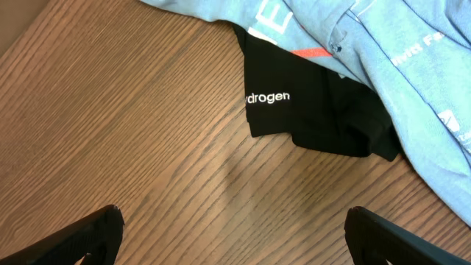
With the gripper as reference, the black garment near (327, 110) sits to the right.
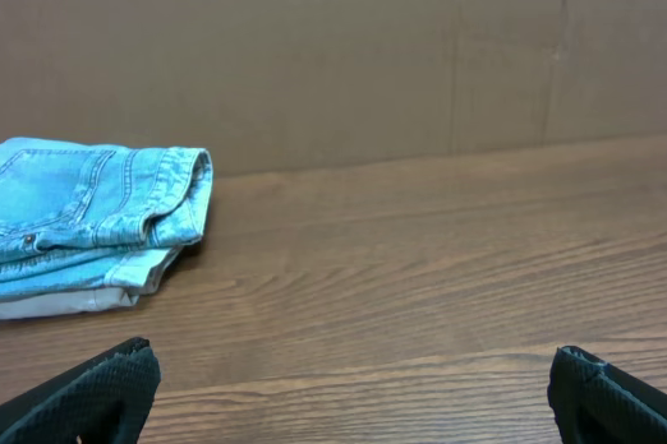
With the gripper as reference, the denim near (74, 216) sits to the left.
